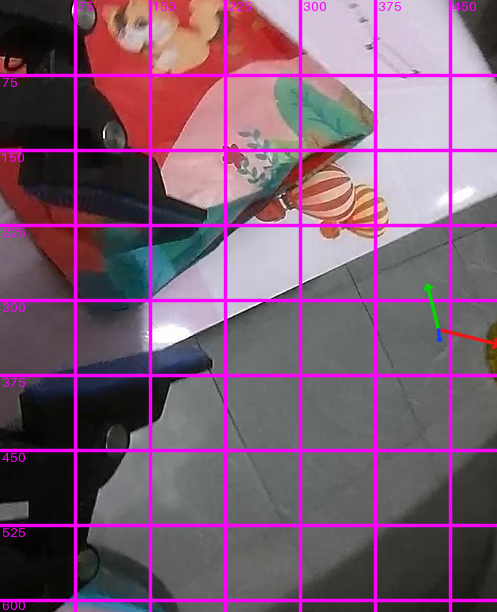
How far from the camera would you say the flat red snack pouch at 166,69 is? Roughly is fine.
0.13 m.
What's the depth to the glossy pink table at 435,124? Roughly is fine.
0.18 m.
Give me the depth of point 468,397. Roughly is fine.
0.75 m.
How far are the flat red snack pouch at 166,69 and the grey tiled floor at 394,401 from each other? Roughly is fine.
0.67 m.
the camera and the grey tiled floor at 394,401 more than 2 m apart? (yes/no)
No.
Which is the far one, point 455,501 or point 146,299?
Point 455,501.
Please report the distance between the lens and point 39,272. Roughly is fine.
0.11 m.
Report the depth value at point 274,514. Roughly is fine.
0.58 m.
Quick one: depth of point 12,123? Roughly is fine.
0.05 m.
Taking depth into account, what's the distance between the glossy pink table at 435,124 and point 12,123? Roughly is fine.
0.19 m.
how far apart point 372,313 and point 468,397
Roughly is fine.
0.28 m.
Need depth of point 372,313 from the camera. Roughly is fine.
0.72 m.
